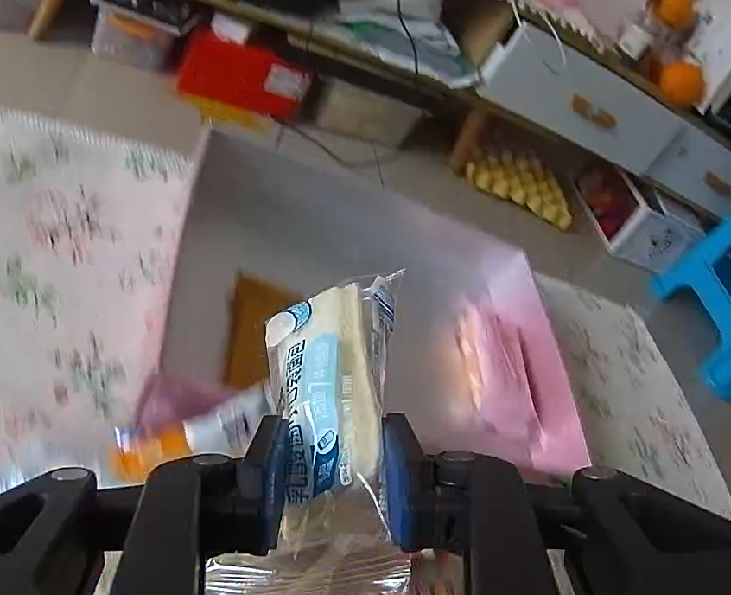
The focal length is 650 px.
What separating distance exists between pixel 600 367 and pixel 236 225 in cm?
31.3

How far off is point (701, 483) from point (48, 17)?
115.3 cm

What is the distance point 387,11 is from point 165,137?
0.43 meters

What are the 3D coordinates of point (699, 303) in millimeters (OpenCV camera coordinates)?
(863, 19, 1500)

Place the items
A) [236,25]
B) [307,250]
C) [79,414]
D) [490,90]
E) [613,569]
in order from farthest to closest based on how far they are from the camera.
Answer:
[490,90] → [236,25] → [307,250] → [79,414] → [613,569]

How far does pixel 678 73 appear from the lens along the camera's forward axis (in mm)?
1180

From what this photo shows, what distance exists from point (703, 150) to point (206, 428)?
4.589 feet

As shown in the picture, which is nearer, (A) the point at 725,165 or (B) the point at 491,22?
(B) the point at 491,22

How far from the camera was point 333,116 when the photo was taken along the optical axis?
1175mm

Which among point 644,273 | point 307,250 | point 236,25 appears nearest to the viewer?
point 307,250

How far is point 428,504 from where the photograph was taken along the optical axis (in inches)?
3.95

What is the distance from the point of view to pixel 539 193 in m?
1.42

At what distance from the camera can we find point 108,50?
1019 mm

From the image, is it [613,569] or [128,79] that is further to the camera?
[128,79]

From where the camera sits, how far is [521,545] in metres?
0.07

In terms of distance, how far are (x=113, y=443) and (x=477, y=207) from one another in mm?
1105

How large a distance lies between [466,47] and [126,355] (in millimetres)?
1039

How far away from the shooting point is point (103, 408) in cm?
26.9

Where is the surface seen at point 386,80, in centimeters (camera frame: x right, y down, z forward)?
(4.1, -39.5, 113.0)

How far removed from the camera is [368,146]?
122.2 cm

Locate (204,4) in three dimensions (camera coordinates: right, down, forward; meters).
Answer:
(-0.273, -0.503, 1.000)

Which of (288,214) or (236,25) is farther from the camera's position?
(236,25)

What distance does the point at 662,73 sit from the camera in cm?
120.9
